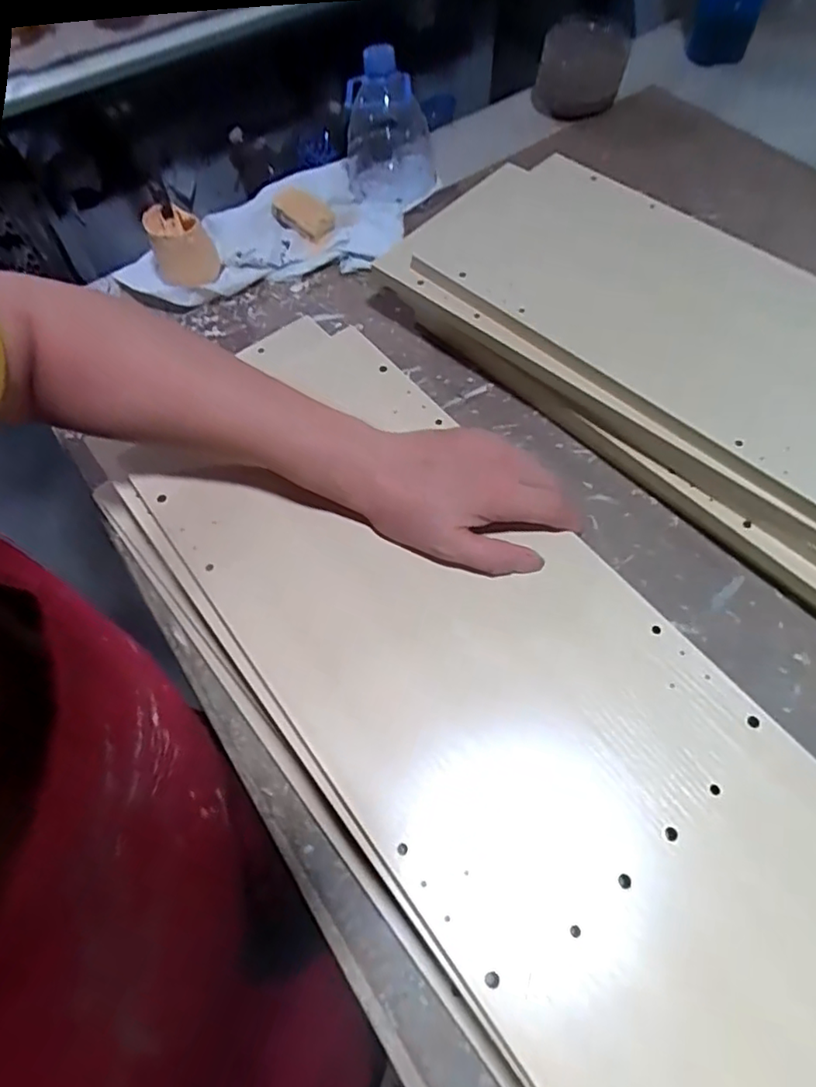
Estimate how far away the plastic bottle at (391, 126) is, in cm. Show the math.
Opposite edges: (391, 46), (391, 204)
Real span ~ 16.7 cm
Span in pixels = 204 - 46 = 158 px
Focal length ~ 610 px
Depth = focal length * real span / span in pixels = 610 * 16.7 / 158 = 64.5 cm
